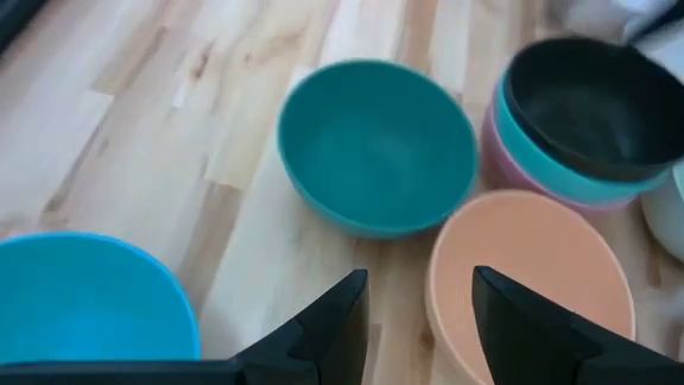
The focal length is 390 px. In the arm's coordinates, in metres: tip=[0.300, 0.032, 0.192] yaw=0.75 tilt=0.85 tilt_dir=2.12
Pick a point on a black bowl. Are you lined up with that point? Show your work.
Black bowl: at (599, 101)
Where the gripper would land if it went straight down: (341, 367)
Gap right in the picture ≈ 0.220 m
Gap up in the picture ≈ 0.226 m
Picture right, in the arm's axes = (cos(yaw), sin(yaw)) = (cos(0.75), sin(0.75)) = (0.732, 0.682)
Picture up, in the arm's axes = (-sin(yaw), cos(yaw)) = (-0.682, 0.732)
Move = gap right · picture right + gap up · picture up = 0.220 · (0.732, 0.682) + 0.226 · (-0.682, 0.732) = (0.007, 0.315) m
Goal = tip + move = (0.300, 0.032) + (0.007, 0.315) = (0.307, 0.347) m
Length of the move = √(0.007² + 0.315²) = 0.315 m
Lined up (within 0.02 m)? 0.315 ≥ 0.02, so no
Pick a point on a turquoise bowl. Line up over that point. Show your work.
Turquoise bowl: at (523, 150)
Where the gripper would land if it went straight down: (341, 367)
Gap right in the picture ≈ 0.124 m
Gap up in the picture ≈ 0.151 m
Picture right, in the arm's axes = (cos(yaw), sin(yaw)) = (cos(0.75), sin(0.75)) = (0.732, 0.682)
Picture up, in the arm's axes = (-sin(yaw), cos(yaw)) = (-0.682, 0.732)
Move = gap right · picture right + gap up · picture up = 0.124 · (0.732, 0.682) + 0.151 · (-0.682, 0.732) = (-0.012, 0.195) m
Goal = tip + move = (0.300, 0.032) + (-0.012, 0.195) = (0.288, 0.227) m
Length of the move = √((-0.012)² + 0.195²) = 0.195 m
Lined up before moving (within 0.02 m)? 0.195 ≥ 0.02, so no
